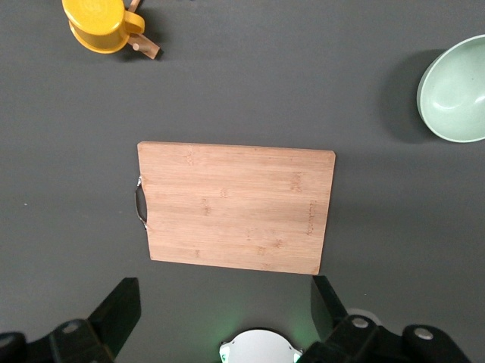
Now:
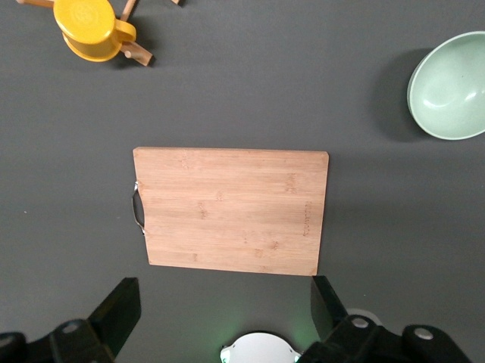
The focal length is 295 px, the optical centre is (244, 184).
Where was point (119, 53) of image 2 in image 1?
[126, 45]
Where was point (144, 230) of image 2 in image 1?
[146, 225]
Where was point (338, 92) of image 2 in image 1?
[347, 91]
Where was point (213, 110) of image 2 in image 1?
[220, 106]
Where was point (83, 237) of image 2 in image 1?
[84, 230]
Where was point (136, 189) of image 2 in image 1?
[139, 184]
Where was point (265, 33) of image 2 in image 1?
[276, 29]
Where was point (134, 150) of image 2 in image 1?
[138, 145]
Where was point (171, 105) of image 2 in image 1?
[178, 100]
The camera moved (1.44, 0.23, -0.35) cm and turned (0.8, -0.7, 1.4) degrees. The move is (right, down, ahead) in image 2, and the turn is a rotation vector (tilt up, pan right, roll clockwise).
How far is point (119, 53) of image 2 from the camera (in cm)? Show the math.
Match in image 1: (126, 45)
Lens distortion: small
With the camera's turn undone = (126, 45) rotated by (-0.8, 0.7, -1.4) degrees = (128, 53)
Disparity in x = 128 - 119 = 9 px, too small to triangulate
Estimated depth ≈ 46.4 cm
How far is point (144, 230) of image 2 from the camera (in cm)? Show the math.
Match in image 1: (146, 225)
Lens distortion: small
With the camera's turn undone = (146, 225) rotated by (-0.8, 0.7, -1.4) degrees = (151, 231)
Disparity in x = 151 - 144 = 7 px, too small to triangulate
Estimated depth ≈ 56.3 cm
